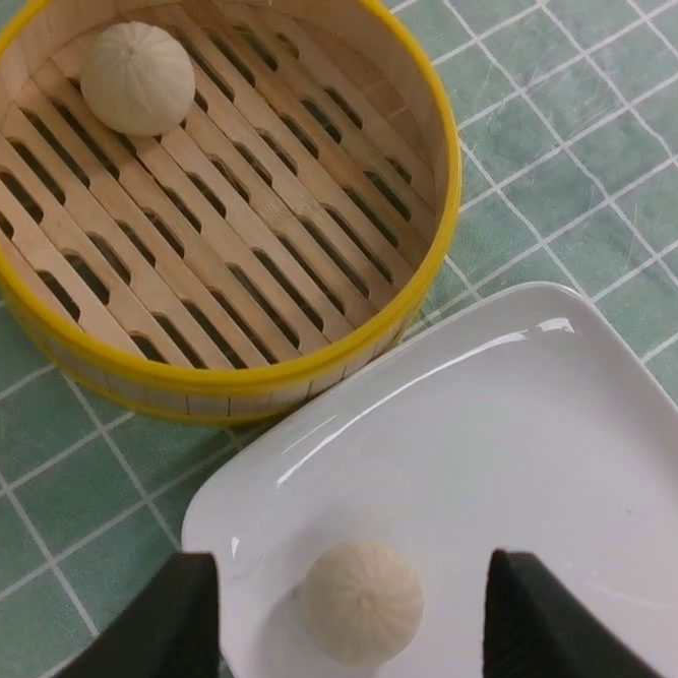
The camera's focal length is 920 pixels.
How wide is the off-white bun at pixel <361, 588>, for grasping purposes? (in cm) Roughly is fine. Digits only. 5
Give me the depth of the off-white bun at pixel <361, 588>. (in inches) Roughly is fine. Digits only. 15
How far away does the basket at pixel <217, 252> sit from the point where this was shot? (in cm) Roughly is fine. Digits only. 44
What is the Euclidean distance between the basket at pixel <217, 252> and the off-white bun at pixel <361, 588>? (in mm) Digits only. 171
